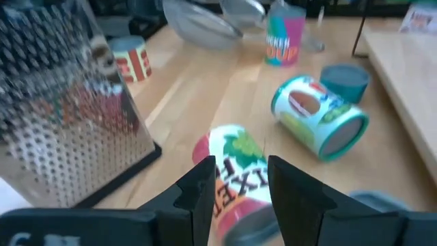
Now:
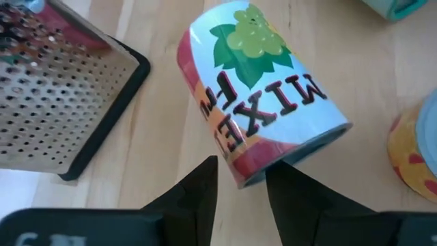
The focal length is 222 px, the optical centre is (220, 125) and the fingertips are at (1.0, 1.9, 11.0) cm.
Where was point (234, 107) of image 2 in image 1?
[232, 178]
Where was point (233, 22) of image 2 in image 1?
[236, 135]
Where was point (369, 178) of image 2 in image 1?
out of view
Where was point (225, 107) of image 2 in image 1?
[226, 178]
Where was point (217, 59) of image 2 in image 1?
[225, 151]
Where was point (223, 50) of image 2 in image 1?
[230, 147]
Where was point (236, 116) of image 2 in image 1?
[232, 184]
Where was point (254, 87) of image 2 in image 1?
[245, 169]
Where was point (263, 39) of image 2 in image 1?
[252, 148]
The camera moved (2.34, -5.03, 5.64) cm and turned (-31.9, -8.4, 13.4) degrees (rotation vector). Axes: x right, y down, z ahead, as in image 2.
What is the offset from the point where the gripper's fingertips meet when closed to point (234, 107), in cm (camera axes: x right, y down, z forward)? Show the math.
Match in image 1: (232, 178)
Lens distortion: small
With the camera's turn undone = (232, 178) rotated by (31.9, 8.4, -13.4) degrees = (264, 43)
Disparity in y = 43 - 107 = -64 px
Pixels from centre = 43 - 125 = -82 px
Depth = (focal length * move down - pixels from centre * move ahead) / disparity = (222 * (-5.03) - (-82) * 5.64) / (-64) = (-1116.66 - (-462.48)) / (-64) = -654.18 / (-64) = 10.2 cm
Right of the camera = (x - centre x) * depth / focal length = (234 - 220) * 10.2 / 222 = 0.6 cm
Down from the camera = (y - centre y) * depth / focal length = (107 - 125) * 10.2 / 222 = -0.8 cm
Offset = (right, down, depth) - fingertips = (0.6, -0.8, 10.2) - (1.0, 1.9, 11.0) = (-0.4, -2.7, -0.8) cm
Would the fingertips close on that exact spot? no
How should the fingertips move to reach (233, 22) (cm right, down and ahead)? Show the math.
Match in image 1: (236, 135)
Lens distortion: small
With the camera's turn undone = (236, 135) rotated by (31.9, 8.4, -13.4) degrees = (261, -10)
Disparity in y = -10 - 22 = -32 px
Pixels from centre = -10 - 125 = -135 px
Depth = (focal length * move down - pixels from centre * move ahead) / disparity = (222 * (-5.03) - (-135) * 5.64) / (-32) = (-1116.66 - (-761.4)) / (-32) = -355.26 / (-32) = 11.1 cm
Right of the camera = (x - centre x) * depth / focal length = (233 - 220) * 11.1 / 222 = 0.6 cm
Down from the camera = (y - centre y) * depth / focal length = (22 - 125) * 11.1 / 222 = -5.1 cm
Offset = (right, down, depth) - fingertips = (0.6, -5.1, 11.1) - (1.0, 1.9, 11.0) = (-0.4, -7.0, 0.1) cm
Would the fingertips close on that exact spot? no
